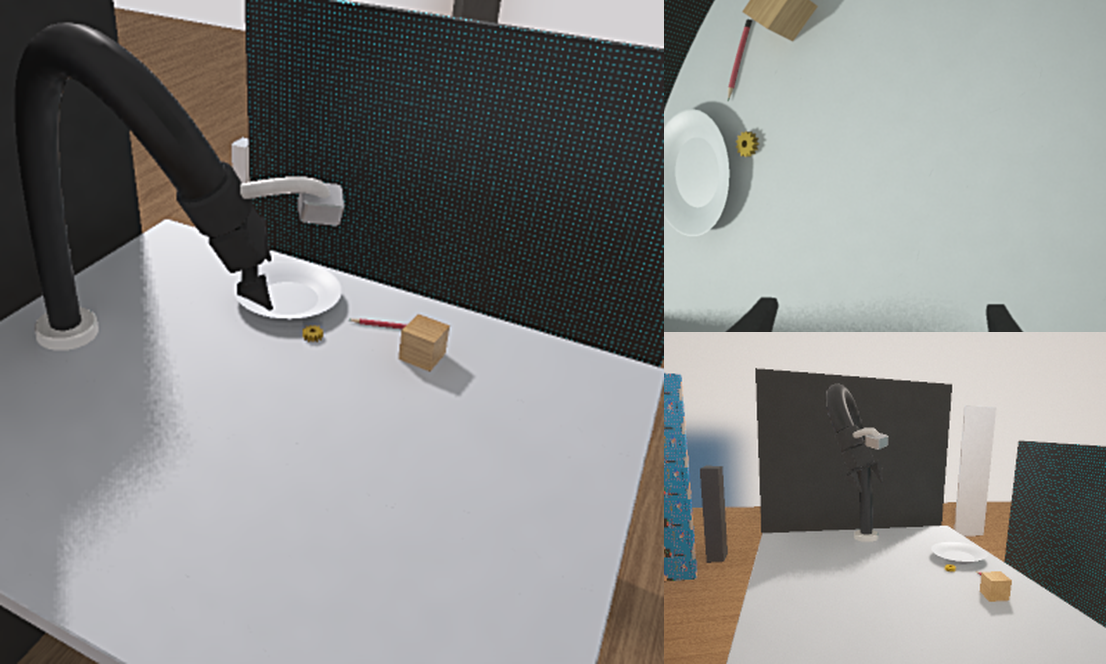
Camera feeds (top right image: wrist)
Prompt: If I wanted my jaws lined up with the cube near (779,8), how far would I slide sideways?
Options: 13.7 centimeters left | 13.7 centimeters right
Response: 13.7 centimeters left

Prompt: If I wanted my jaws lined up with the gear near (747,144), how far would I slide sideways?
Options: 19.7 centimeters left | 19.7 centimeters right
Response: 19.7 centimeters left

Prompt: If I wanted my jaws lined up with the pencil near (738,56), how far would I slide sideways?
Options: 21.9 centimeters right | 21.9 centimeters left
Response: 21.9 centimeters left

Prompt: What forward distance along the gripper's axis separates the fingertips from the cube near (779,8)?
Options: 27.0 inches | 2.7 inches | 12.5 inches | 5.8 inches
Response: 12.5 inches

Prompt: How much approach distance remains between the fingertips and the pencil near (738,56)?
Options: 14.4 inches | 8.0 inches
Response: 14.4 inches

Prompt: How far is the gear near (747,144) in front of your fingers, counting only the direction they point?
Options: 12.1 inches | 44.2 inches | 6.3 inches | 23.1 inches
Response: 12.1 inches

